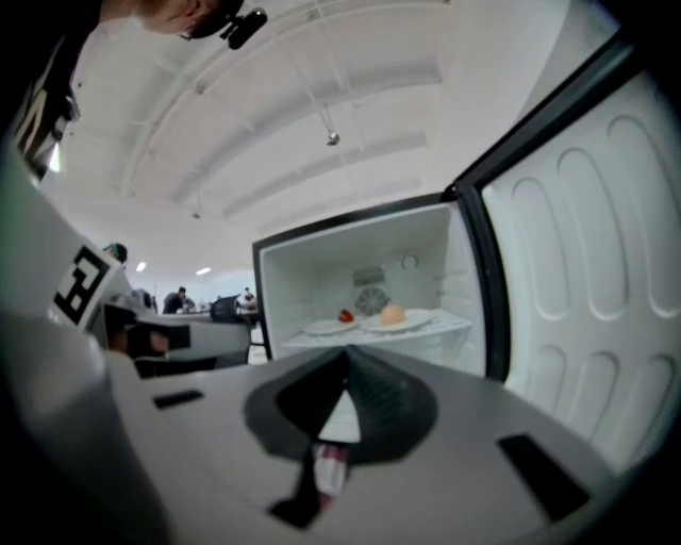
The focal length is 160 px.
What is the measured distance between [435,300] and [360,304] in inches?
8.04

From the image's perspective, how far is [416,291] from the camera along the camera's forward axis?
1.344 ft

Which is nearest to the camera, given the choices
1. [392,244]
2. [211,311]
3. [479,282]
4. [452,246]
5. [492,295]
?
[492,295]

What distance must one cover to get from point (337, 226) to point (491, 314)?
10.57 inches

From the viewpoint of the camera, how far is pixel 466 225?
0.656ft

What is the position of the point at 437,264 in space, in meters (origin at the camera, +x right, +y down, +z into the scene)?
(0.213, -0.011, 0.332)

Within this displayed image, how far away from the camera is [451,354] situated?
0.310m

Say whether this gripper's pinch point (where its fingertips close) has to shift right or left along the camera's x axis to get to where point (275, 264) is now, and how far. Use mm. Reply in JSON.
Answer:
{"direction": "left", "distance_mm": 143}

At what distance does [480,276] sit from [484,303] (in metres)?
0.041

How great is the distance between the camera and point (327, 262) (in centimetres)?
43.2

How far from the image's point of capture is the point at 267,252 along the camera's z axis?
30.5 cm

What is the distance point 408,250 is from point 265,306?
1.216 ft

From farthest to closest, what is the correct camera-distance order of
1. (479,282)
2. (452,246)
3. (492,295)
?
1. (452,246)
2. (479,282)
3. (492,295)

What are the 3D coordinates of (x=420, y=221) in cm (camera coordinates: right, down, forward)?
(13.4, -8.3, 25.8)

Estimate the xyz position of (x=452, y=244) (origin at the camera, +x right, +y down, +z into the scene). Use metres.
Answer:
(0.190, -0.044, 0.247)

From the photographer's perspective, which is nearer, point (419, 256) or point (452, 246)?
point (452, 246)

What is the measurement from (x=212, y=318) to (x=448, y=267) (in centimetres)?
132.2

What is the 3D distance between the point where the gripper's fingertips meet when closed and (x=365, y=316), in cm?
33.2

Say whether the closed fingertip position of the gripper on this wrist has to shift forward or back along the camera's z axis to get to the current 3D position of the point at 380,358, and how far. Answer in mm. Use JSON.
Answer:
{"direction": "back", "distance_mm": 22}

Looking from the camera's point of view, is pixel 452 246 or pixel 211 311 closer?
pixel 452 246

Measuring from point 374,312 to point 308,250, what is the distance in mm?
243

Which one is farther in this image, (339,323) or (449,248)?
(339,323)

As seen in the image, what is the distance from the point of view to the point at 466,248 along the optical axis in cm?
20.9

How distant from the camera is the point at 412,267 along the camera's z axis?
1.370 feet

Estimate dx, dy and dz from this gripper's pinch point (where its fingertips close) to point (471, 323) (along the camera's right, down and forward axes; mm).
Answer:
(217, 35, 108)

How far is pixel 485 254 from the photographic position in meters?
0.160

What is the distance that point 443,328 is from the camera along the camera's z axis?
0.234 meters
